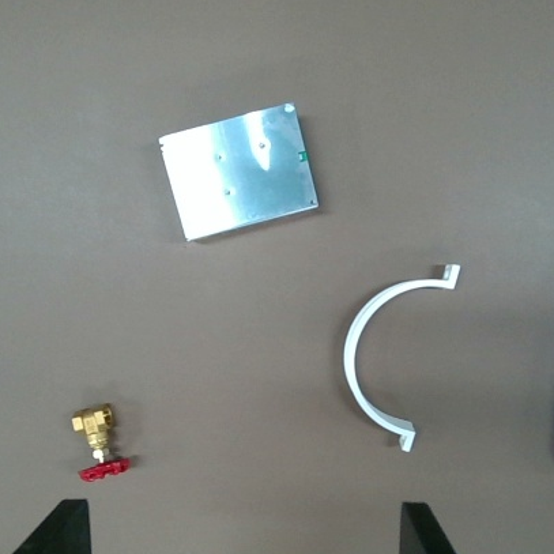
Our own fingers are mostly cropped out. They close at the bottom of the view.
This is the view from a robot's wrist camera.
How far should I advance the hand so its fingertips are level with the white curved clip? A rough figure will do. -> Approx. 379 mm.
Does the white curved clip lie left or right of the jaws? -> Right.
